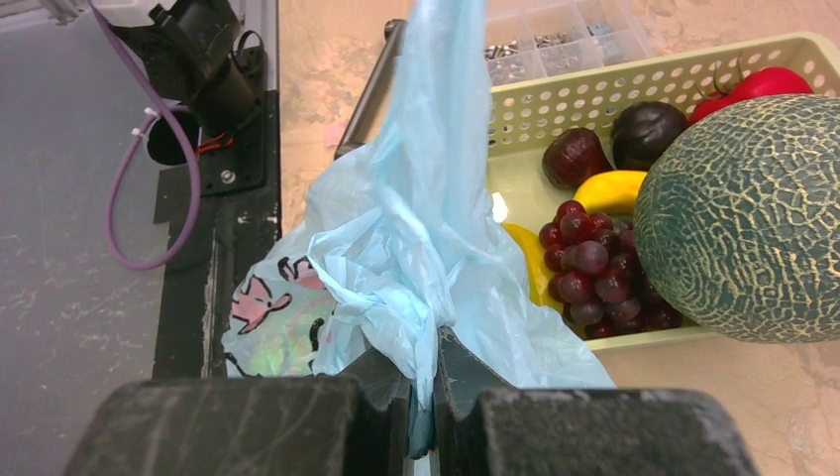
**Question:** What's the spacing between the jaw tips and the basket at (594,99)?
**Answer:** 28.9 cm

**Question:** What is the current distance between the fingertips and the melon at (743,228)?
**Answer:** 13.6 cm

